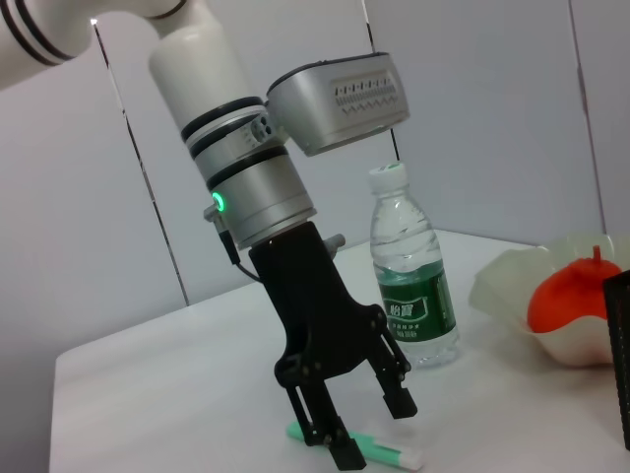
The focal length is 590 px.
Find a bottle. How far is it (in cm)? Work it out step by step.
Position in the image: (410, 271)
Edge pixels: (386, 166), (431, 367)
Span in the image = sqrt((431 - 386)^2 + (367 - 166)^2) = 206 px
True span: about 18.0 cm
Depth = focal length * true span / span in the image = 590 * 18.0 / 206 = 51.6 cm
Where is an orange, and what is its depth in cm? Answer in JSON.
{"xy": [573, 292], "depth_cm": 46.7}
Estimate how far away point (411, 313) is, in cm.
51.0
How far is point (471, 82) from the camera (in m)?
0.793
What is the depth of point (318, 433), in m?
0.366
